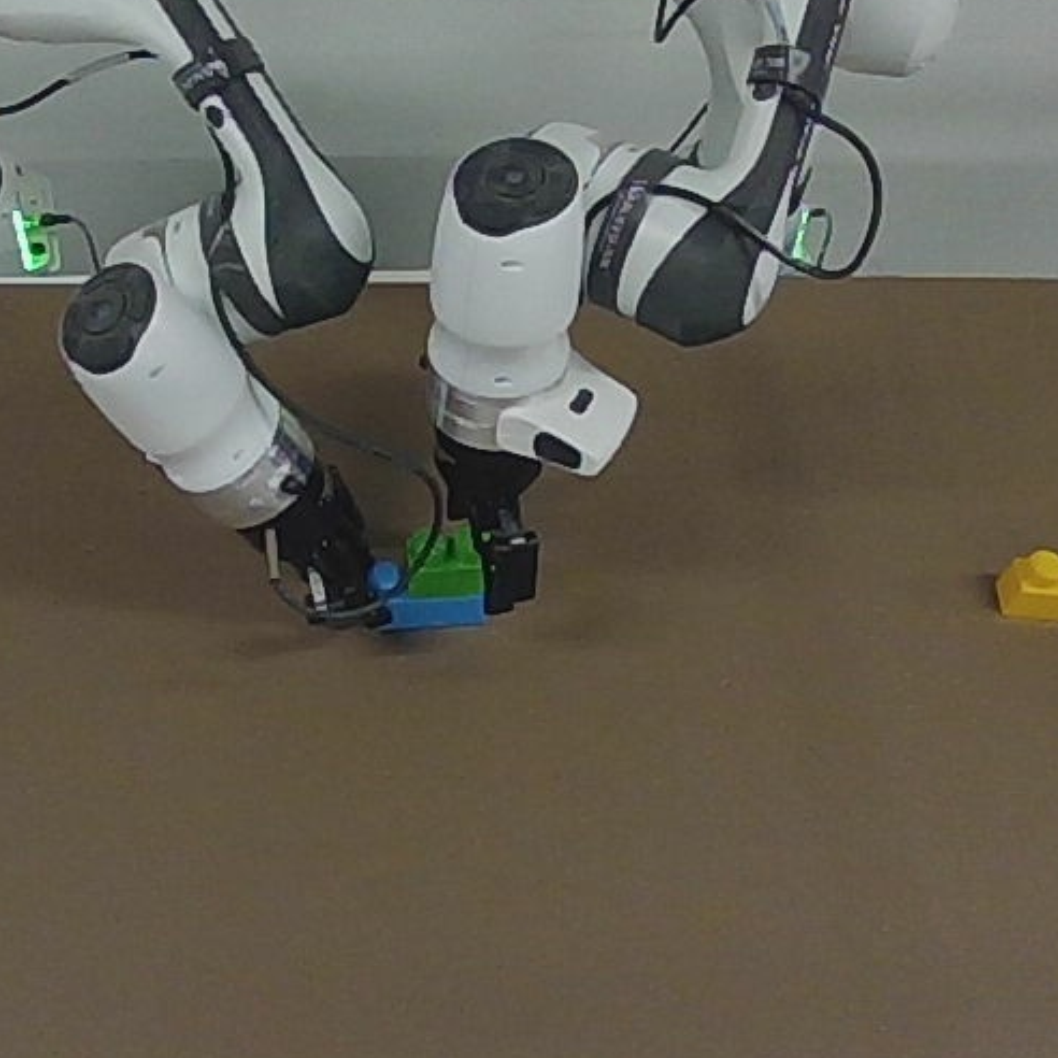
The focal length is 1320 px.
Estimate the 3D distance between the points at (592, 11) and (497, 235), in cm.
117.6
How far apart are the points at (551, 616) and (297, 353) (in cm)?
34.3
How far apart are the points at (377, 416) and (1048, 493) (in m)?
0.568
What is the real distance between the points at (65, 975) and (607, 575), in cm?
50.5
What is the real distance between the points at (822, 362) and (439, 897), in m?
0.613
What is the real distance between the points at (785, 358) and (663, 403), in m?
0.127
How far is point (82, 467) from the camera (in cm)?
110.8
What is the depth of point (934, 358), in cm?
119.9
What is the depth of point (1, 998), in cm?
85.8
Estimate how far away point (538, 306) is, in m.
0.739
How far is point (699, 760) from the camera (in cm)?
96.5
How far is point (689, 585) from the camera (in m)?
1.053
